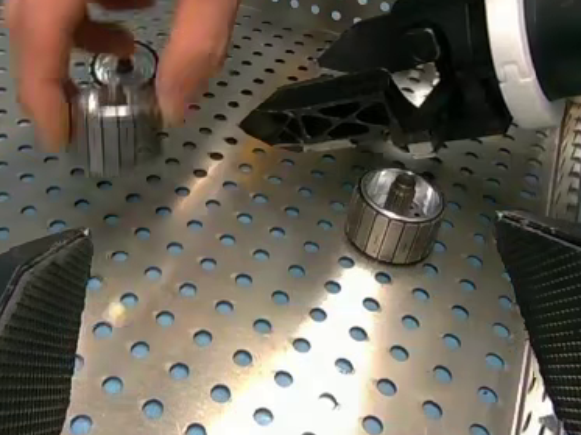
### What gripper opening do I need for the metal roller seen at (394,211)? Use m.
0.033 meters, roughly.

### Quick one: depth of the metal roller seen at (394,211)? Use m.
Roughly 0.226 meters.

